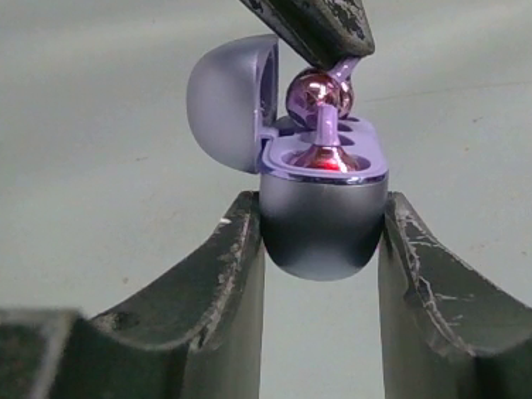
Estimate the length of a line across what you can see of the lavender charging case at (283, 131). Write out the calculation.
Physical size ≈ 5.4 cm
Endpoints: (227, 44), (366, 262)
Apparent size = √((366 − 227)² + (262 − 44)²) = 259 px
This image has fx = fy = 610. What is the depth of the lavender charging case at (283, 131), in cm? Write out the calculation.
Depth = focal length × physical size / apparent size = 610 × 5.4 / 259 = 12.7 cm
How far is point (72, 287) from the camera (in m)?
0.47
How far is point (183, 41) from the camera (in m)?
0.58
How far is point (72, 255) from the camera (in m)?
0.49
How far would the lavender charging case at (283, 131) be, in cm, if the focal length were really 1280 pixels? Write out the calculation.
Depth = focal length × physical size / apparent size = 1280 × 5.4 / 259 = 26.7 cm
